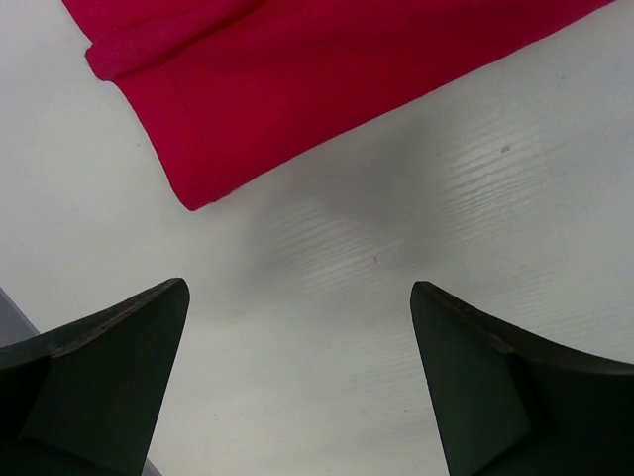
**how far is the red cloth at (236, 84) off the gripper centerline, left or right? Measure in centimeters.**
left by 2.7 cm

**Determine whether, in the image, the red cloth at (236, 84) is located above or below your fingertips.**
above

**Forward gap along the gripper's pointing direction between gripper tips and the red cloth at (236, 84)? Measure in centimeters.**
~7.2 cm

